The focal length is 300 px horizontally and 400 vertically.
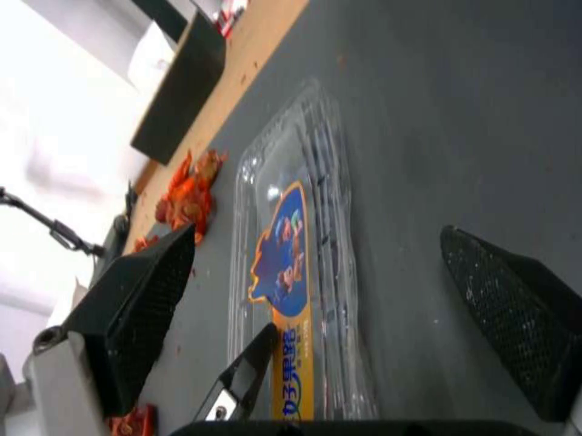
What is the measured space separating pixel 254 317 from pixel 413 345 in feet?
0.437

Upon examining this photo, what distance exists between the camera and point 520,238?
0.411 feet

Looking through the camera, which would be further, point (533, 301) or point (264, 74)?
point (264, 74)

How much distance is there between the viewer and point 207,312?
310 mm

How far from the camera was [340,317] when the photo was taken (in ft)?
0.587

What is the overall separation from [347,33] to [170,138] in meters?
0.477

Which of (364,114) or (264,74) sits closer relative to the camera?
(364,114)

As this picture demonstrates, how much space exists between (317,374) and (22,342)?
131.5cm

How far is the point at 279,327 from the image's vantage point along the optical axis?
0.655 ft

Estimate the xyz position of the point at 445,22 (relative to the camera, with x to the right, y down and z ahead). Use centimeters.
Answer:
(10.2, -9.8, 19.2)

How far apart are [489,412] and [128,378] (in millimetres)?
130

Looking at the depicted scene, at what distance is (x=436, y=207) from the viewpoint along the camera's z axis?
0.159m

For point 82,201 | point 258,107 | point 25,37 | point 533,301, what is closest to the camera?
point 533,301

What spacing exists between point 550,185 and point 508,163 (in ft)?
0.062

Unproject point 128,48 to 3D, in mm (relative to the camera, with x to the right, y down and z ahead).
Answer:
(-389, -310, 696)

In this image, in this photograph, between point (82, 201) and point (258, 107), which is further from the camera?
point (82, 201)

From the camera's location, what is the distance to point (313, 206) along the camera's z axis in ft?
0.710

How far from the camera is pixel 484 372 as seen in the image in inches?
4.80

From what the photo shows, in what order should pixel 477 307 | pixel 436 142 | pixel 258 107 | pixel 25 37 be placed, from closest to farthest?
pixel 477 307 < pixel 436 142 < pixel 258 107 < pixel 25 37

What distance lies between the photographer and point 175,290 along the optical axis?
4.05 inches

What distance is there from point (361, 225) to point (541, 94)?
0.103 meters

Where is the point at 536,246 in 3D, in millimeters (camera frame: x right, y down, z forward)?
(101, 8, 120)

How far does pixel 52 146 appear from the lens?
0.735 metres
